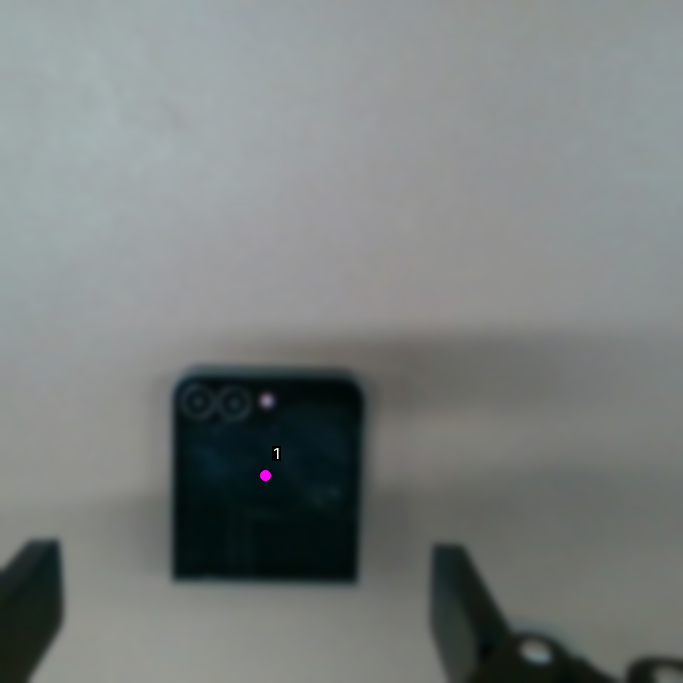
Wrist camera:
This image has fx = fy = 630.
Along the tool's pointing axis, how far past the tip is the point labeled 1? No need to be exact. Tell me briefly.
8cm ahead.
